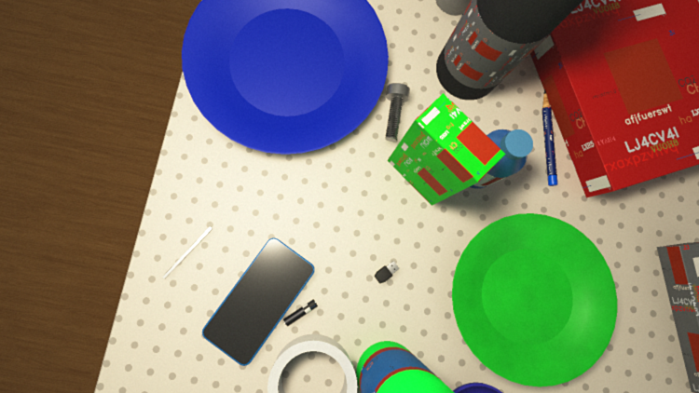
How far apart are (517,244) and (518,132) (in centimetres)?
16.9

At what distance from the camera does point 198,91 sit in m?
0.552

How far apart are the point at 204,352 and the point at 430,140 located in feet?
1.191

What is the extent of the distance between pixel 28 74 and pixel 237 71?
99.5 centimetres

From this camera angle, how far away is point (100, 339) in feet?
3.671

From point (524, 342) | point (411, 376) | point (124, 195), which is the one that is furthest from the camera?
point (124, 195)

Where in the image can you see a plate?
(284, 58)

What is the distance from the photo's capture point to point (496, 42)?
455 mm

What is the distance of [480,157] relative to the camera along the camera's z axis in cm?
41.2

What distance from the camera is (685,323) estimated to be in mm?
557

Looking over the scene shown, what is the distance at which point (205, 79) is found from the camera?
56.1 cm

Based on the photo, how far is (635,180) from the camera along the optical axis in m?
0.539

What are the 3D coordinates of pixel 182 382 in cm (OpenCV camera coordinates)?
(-19.8, 22.0, 51.8)

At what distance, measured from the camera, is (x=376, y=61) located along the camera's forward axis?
1.897ft

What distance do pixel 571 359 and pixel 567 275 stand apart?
102 mm

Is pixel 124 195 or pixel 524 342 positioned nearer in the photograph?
pixel 524 342

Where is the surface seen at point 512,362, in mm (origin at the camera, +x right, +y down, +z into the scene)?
(196, 200, 536)
